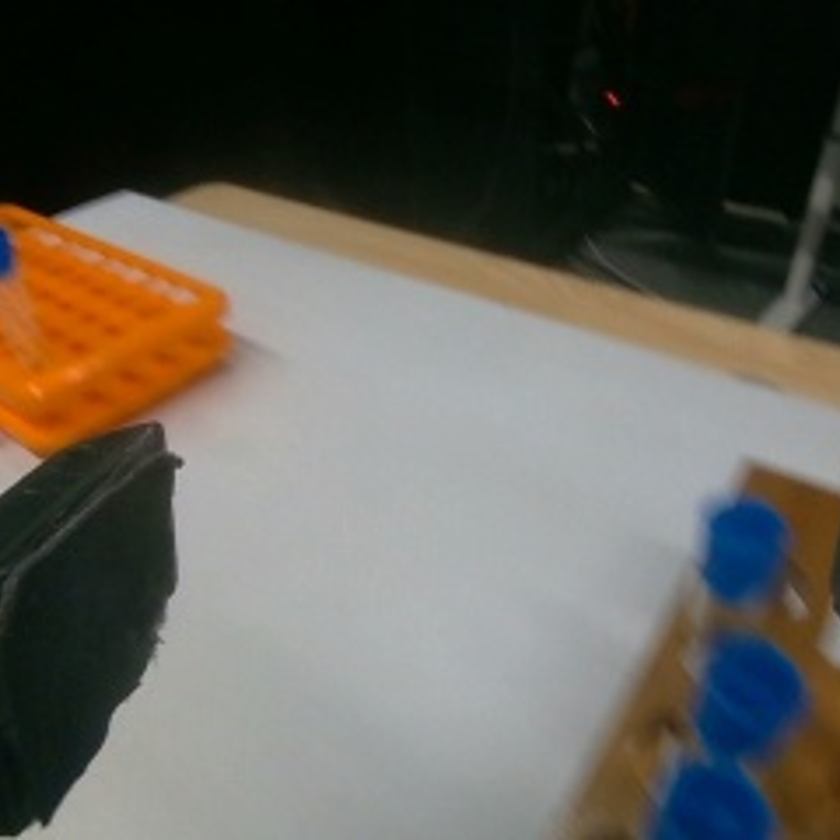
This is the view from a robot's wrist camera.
Operator: With a close-up lens at one fixed working distance, which of the blue cap at pixel (743, 530) or the orange plastic tray at pixel (134, 337) would take less scanning to image completely?
Robot: the blue cap
Operator: If the orange plastic tray at pixel (134, 337) were used as a stand-in for the size of the blue cap at pixel (743, 530), would that overestimate or underestimate the size of the blue cap at pixel (743, 530)?
Robot: overestimate
